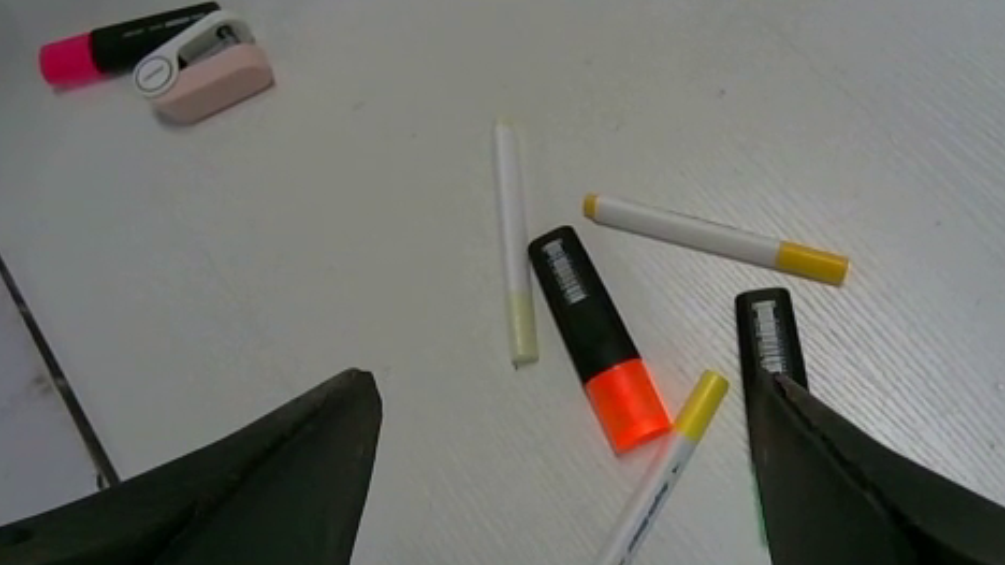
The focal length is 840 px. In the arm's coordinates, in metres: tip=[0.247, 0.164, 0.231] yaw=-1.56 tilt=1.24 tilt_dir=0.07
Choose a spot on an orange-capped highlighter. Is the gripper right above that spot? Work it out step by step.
Orange-capped highlighter: pixel (606, 359)
Spot straight below the gripper: (672, 513)
Error right in the picture: about -0.025 m
Error up in the picture: about 0.063 m
Picture right, in the arm's axes = (cos(yaw), sin(yaw)) = (cos(-1.56), sin(-1.56)) = (0.011, -1.000)
Picture up, in the arm's axes = (-sin(yaw), cos(yaw)) = (1.000, 0.011)
Move = error right * picture right + error up * picture up = -0.025 * (0.011, -1.000) + 0.063 * (1.000, 0.011) = (0.063, 0.026) m
New position = tip + move = (0.247, 0.164) + (0.063, 0.026) = (0.310, 0.190) m
Length of the move = sqrt(0.063^2 + 0.026^2) = 0.068 m
Lined up (within 0.02 m)? 0.068 >= 0.02, so no
